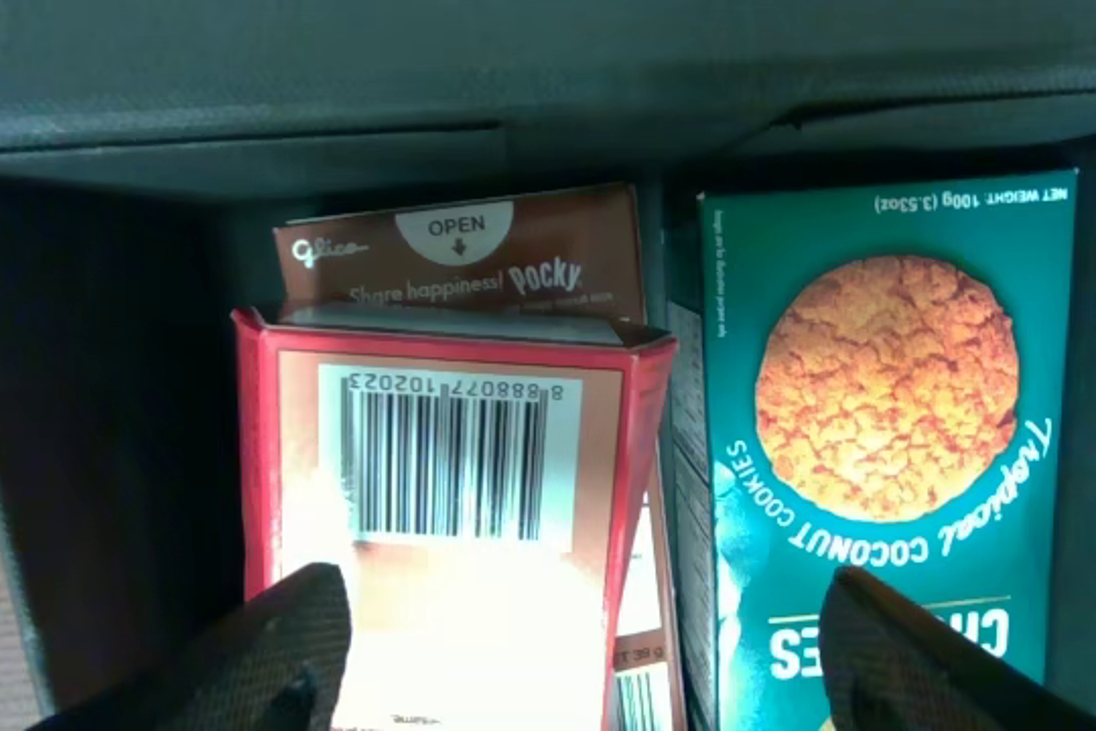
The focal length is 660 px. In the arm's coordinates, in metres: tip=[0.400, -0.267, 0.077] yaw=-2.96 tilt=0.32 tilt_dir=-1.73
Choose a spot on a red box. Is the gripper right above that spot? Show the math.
Red box: pixel (482, 567)
Spot straight below the gripper: (568, 573)
Gap right in the picture ≈ -0.013 m
Gap up in the picture ≈ 0.001 m
Picture right, in the arm's axes = (cos(yaw), sin(yaw)) = (cos(-2.96), sin(-2.96)) = (-0.984, -0.181)
Picture up, in the arm's axes = (-sin(yaw), cos(yaw)) = (0.181, -0.984)
Move = gap right × picture right + gap up × picture up = -0.013 × (-0.984, -0.181) + 0.001 × (0.181, -0.984) = (0.013, 0.001) m
New position = tip + move = (0.400, -0.267) + (0.013, 0.001) = (0.413, -0.266) m
Distance to move = √(0.013² + 0.001²) = 0.013 m
Lined up (within 0.02 m)? 0.013 < 0.02, so yes
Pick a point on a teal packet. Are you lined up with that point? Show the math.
Teal packet: pixel (869, 301)
Spot straight below the gripper: (568, 573)
Gap right in the picture ≈ 0.060 m
Gap up in the picture ≈ 0.041 m
Picture right, in the arm's axes = (cos(yaw), sin(yaw)) = (cos(-2.96), sin(-2.96)) = (-0.984, -0.181)
Picture up, in the arm's axes = (-sin(yaw), cos(yaw)) = (0.181, -0.984)
Move = gap right × picture right + gap up × picture up = 0.060 × (-0.984, -0.181) + 0.041 × (0.181, -0.984) = (-0.052, -0.051) m
New position = tip + move = (0.400, -0.267) + (-0.052, -0.051) = (0.348, -0.318) m
Distance to move = √((-0.052)² + (-0.051)²) = 0.073 m
Lined up (within 0.02 m)? 0.073 ≥ 0.02, so no
